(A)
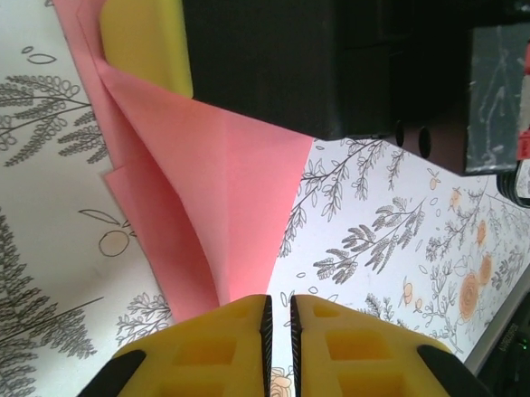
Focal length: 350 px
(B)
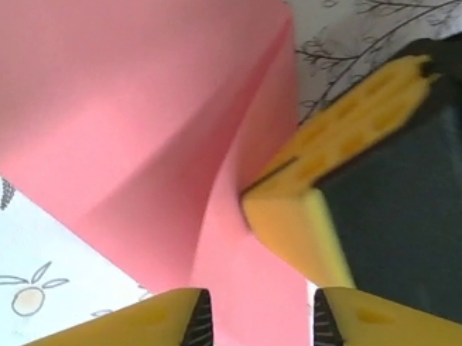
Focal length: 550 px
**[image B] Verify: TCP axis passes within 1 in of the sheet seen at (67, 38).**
No.

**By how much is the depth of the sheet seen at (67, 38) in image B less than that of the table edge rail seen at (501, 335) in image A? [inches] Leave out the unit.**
8.0

